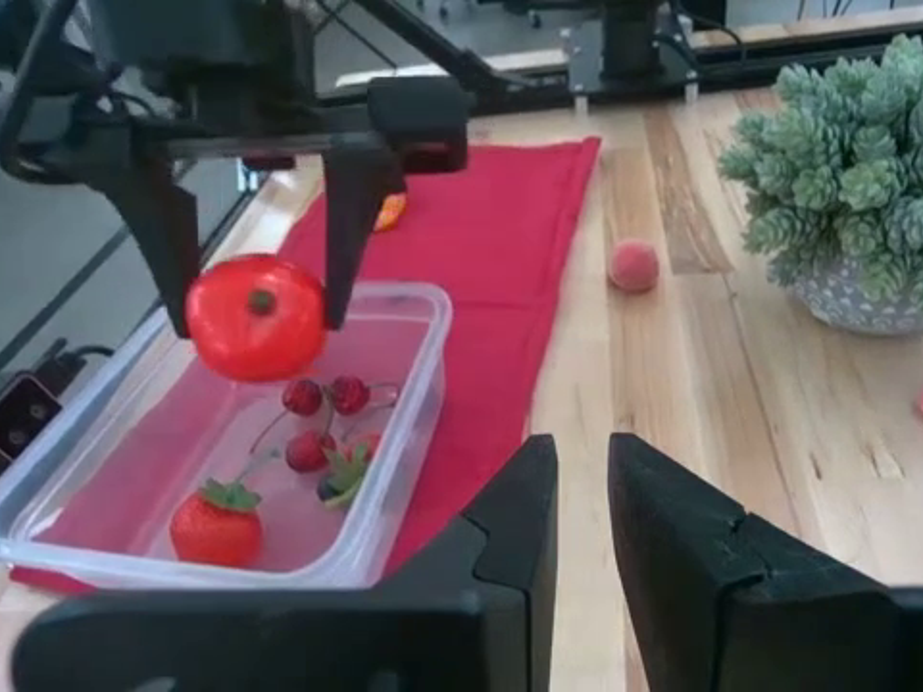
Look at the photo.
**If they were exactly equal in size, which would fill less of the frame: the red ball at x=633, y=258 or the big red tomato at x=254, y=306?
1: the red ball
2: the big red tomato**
1

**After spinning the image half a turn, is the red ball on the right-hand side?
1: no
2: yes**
1

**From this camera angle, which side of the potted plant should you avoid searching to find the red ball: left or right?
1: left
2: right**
2

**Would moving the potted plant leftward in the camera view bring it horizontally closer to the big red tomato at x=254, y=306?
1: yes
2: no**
1

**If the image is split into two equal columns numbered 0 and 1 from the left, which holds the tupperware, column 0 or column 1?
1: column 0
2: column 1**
1

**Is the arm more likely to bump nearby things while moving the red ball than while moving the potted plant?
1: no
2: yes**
1

